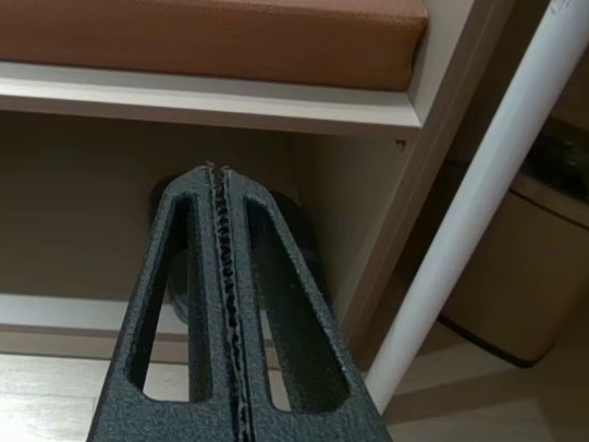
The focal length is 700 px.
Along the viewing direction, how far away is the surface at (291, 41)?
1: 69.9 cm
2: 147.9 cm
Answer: 1
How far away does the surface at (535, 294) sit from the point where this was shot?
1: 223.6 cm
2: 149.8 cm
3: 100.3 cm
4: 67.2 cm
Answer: 3
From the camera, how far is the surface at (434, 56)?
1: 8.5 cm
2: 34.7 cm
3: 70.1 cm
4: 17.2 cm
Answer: 3
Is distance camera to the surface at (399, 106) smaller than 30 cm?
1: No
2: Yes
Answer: 1
